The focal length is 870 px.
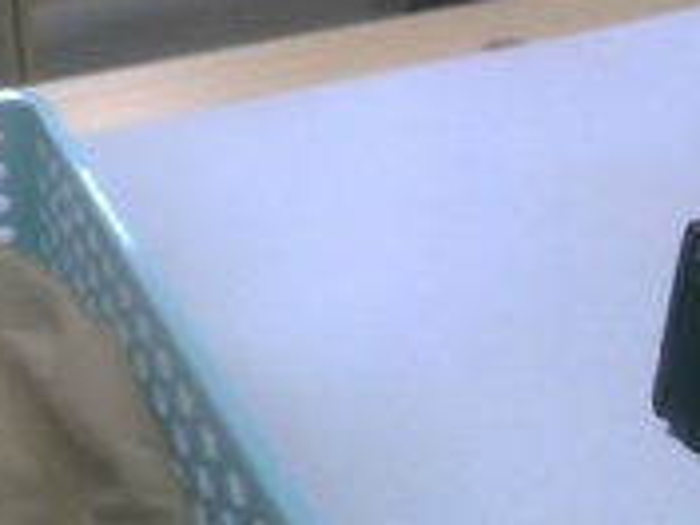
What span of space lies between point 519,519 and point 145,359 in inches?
5.49

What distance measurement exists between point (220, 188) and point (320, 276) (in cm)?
7.7

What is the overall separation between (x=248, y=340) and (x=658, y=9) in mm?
521

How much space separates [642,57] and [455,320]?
0.31m

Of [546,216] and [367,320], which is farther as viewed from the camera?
[546,216]

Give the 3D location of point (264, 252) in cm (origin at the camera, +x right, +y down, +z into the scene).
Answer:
(-4.0, -0.5, 39.5)

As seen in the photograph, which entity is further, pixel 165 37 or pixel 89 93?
pixel 165 37

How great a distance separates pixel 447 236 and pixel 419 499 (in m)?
0.15

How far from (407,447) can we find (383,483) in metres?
0.02

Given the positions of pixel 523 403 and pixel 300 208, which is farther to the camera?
pixel 300 208

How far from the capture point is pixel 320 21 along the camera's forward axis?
2.12 metres

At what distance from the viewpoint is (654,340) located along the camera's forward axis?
1.278 feet

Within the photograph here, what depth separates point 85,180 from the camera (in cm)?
27.7

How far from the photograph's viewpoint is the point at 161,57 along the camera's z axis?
1.86m

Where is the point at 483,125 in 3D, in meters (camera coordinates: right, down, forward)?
(0.073, -0.079, 0.510)

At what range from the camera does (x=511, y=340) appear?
376 mm

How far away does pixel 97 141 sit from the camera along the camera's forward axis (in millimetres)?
446

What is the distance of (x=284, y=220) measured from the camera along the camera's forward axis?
0.42 m

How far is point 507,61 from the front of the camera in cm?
57.6

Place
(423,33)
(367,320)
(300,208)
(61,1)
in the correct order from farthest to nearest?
(61,1)
(423,33)
(300,208)
(367,320)

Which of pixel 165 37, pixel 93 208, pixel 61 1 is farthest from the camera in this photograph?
pixel 165 37

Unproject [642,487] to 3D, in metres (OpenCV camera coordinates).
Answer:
(0.098, 0.077, 0.328)

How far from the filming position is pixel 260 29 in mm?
2047
